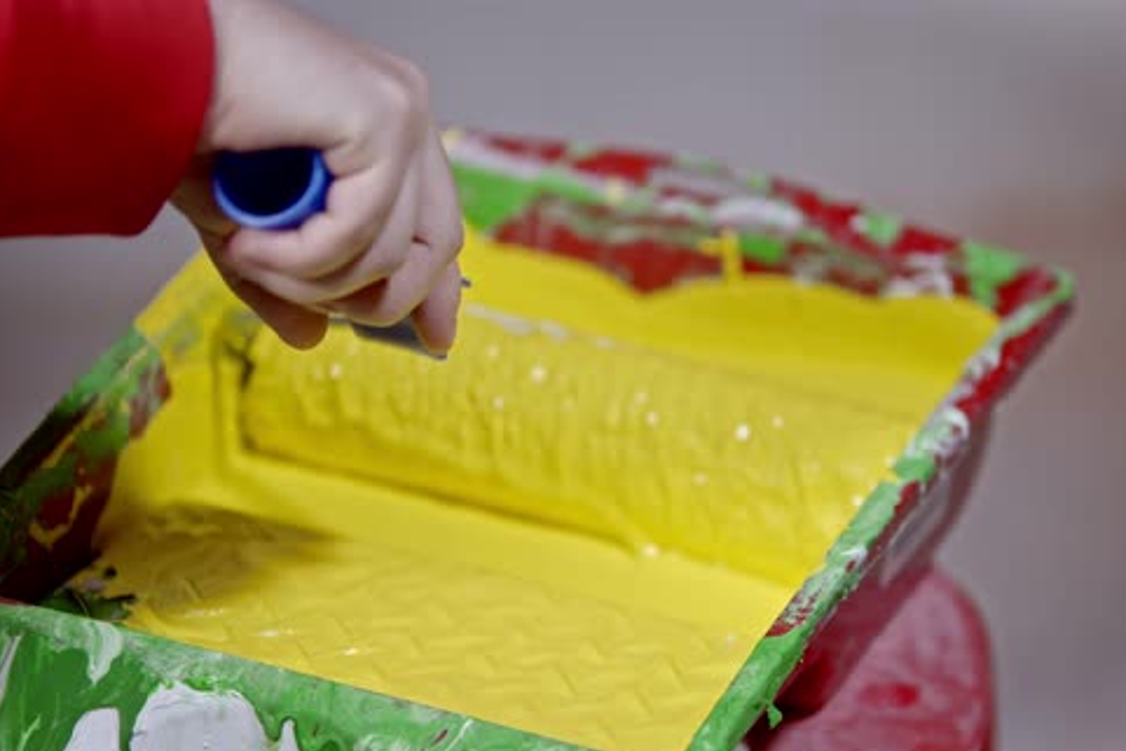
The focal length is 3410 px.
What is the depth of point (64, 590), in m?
1.152
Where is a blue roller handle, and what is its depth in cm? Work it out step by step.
Location: (286, 204)
Opposite edges: (237, 153), (422, 352)
Size in pixels = √((422 − 237)² + (352 − 153)²) = 272 px
Actual size ≈ 7.7 cm
Depth = focal length × actual size / size in pixels = 3410 × 7.7 / 272 = 96.5 cm
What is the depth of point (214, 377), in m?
1.275
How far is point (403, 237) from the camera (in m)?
0.975
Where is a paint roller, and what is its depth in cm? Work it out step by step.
Location: (579, 436)
Opposite edges: (242, 389), (874, 483)
Size in pixels = √((874 − 242)² + (483 − 389)²) = 639 px
Actual size ≈ 23.6 cm
Depth = focal length × actual size / size in pixels = 3410 × 23.6 / 639 = 125.9 cm
